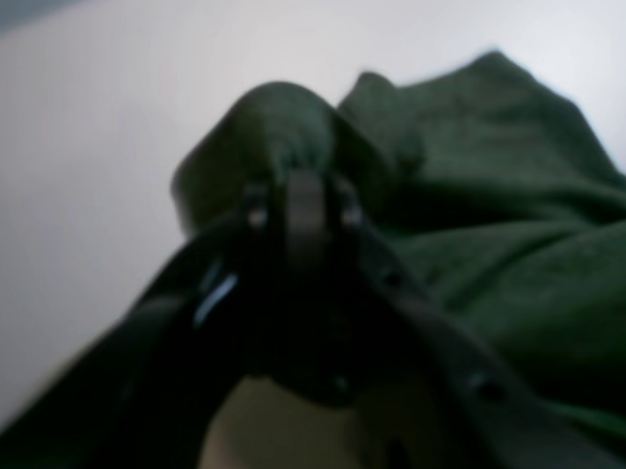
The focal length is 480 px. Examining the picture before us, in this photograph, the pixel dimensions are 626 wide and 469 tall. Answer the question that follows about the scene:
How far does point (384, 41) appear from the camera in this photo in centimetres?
22.6

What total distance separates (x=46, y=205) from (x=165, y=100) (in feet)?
0.221

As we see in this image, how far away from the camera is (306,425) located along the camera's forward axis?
16.1 centimetres

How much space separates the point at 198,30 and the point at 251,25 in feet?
0.082

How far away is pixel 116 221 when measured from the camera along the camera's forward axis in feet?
0.614

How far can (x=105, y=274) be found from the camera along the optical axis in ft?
0.585

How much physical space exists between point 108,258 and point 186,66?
0.097 meters

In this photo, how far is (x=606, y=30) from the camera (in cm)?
23.1

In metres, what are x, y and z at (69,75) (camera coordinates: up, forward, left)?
(0.072, 0.215, 0.111)

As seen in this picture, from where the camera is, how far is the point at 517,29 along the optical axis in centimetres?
23.0

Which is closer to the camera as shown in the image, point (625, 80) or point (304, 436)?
point (304, 436)

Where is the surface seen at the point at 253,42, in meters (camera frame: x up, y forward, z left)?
(0.090, 0.225, 0.028)

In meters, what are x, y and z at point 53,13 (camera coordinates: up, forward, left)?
(0.108, 0.230, 0.127)

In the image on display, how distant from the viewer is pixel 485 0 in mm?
237

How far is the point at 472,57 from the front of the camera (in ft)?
0.734

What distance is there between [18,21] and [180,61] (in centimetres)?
8.6

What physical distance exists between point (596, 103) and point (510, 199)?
0.249ft

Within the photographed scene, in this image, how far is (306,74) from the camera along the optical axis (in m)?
0.218

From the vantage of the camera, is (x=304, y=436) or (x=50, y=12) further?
(x=50, y=12)

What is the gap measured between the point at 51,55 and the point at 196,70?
0.069 meters
